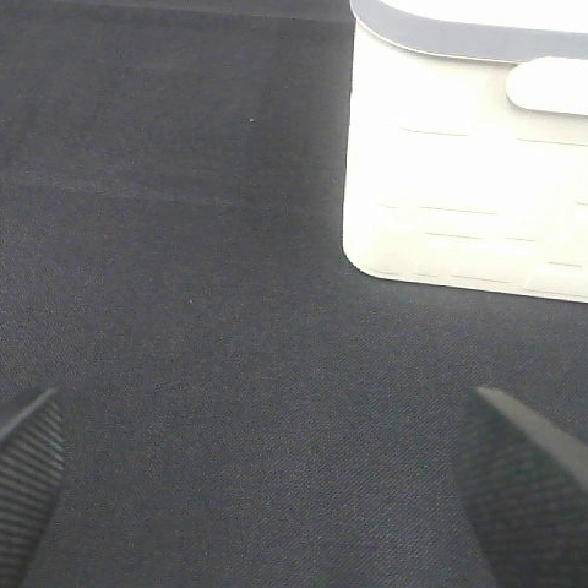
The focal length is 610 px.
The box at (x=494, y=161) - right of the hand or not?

Yes

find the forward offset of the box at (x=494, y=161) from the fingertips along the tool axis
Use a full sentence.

Moving straight along its axis, the tool tip reaches the level of the box at (x=494, y=161) after 234 mm.

